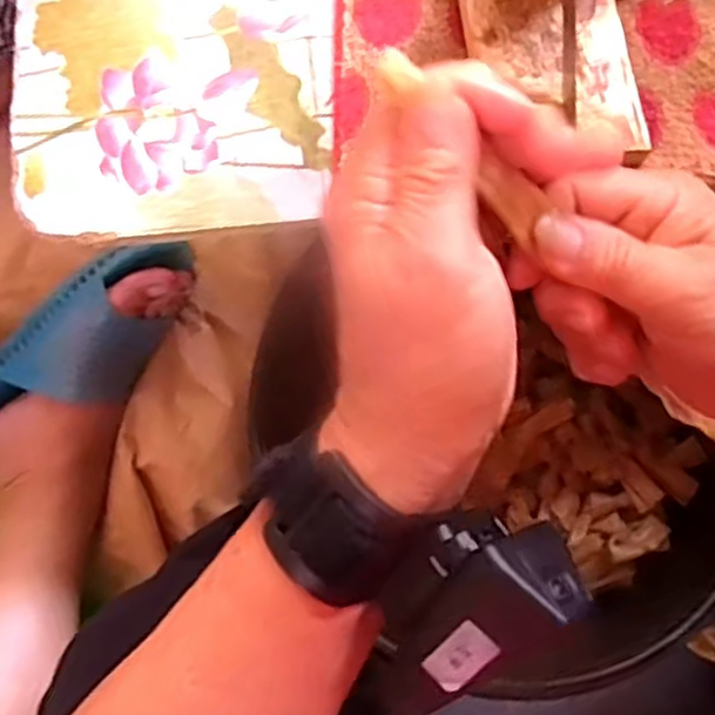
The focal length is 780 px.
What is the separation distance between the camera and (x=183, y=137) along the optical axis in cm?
35.0

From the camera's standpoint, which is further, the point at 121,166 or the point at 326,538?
the point at 121,166

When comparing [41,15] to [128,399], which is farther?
[128,399]

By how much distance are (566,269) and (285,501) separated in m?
0.113

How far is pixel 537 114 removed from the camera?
220mm

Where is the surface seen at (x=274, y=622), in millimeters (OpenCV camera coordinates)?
(-22, 75, 250)

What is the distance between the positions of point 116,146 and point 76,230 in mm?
41

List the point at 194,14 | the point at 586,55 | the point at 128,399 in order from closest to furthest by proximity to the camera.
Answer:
the point at 586,55 → the point at 194,14 → the point at 128,399

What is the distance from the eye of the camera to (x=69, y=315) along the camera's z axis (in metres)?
0.545

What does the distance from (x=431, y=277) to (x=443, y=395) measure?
3.2 cm

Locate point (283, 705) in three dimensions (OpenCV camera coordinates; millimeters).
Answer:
(-20, 102, 263)

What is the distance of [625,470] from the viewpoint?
1.738 ft

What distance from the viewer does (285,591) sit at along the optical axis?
0.810ft

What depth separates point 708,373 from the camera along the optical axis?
0.815ft

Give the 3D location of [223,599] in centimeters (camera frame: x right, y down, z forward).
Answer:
(-3.8, 6.9, 25.6)

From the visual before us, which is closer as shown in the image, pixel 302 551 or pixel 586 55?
pixel 302 551

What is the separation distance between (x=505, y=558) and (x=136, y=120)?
0.250 metres

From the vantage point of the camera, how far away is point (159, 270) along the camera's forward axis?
1.759ft

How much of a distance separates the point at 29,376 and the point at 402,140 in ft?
1.408

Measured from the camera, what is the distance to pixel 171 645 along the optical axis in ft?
0.862

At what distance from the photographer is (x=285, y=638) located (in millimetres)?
252

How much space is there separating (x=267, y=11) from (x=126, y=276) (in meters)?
0.233

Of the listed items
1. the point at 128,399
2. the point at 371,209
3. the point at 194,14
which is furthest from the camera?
the point at 128,399
